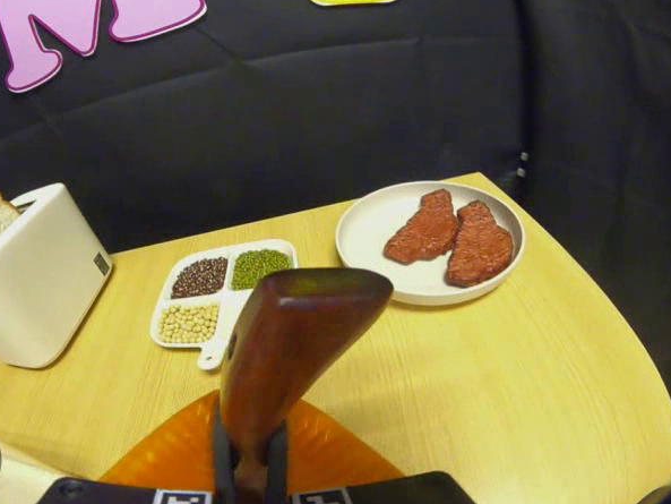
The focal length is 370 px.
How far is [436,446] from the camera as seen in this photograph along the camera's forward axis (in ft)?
0.680

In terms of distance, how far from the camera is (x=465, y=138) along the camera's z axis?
2.045ft

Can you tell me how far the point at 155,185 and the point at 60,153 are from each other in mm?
180

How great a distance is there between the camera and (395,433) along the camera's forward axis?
0.223 m

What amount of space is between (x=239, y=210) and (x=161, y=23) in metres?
0.370

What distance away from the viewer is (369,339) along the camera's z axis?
0.979ft

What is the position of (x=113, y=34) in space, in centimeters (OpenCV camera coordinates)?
(-29.7, -36.1, 36.6)

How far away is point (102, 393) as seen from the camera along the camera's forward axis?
273 millimetres

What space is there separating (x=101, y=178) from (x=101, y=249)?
0.547ft

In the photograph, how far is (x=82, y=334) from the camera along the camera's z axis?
1.134ft

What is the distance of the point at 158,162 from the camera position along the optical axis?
510 mm

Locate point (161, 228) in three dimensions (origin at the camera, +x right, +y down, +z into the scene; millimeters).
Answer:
(-299, -46, 581)

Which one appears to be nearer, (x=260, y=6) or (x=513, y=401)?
(x=513, y=401)

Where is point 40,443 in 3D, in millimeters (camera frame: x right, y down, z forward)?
(-259, 219, 215)

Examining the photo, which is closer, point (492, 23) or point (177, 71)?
point (177, 71)

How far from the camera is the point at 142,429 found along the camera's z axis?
0.240m

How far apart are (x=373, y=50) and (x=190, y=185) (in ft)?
1.270

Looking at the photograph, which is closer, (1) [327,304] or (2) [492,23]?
(1) [327,304]

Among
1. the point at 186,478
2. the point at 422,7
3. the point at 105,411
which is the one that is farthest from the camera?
the point at 422,7

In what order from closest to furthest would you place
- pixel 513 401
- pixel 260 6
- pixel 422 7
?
pixel 513 401, pixel 260 6, pixel 422 7

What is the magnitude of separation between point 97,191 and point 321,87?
417mm

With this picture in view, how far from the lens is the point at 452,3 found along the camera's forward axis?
1.521ft

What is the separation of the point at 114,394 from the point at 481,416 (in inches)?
12.23
